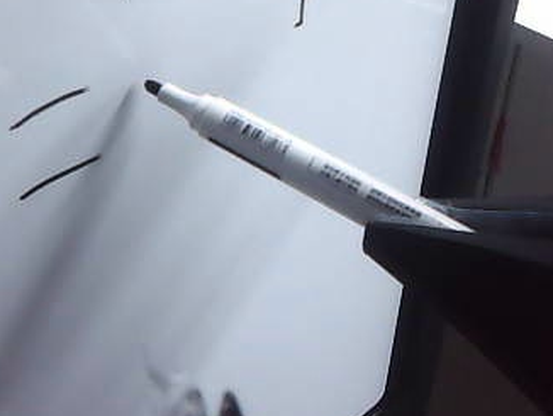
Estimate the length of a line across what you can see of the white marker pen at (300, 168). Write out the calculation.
Actual span ≈ 1.4 cm
Opposite edges: (292, 185), (312, 146)
Span in pixels = √((312 - 292)² + (185 - 146)²) = 44 px
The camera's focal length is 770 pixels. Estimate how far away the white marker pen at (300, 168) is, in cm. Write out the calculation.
Distance from the camera = focal length · actual span / span in pixels = 770 · 1.4 / 44 = 24.5 cm
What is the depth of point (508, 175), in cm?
146.3
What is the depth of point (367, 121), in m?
0.38
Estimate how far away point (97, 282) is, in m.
0.30
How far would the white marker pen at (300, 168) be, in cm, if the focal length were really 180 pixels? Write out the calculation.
Distance from the camera = focal length · actual span / span in pixels = 180 · 1.4 / 44 = 5.7 cm
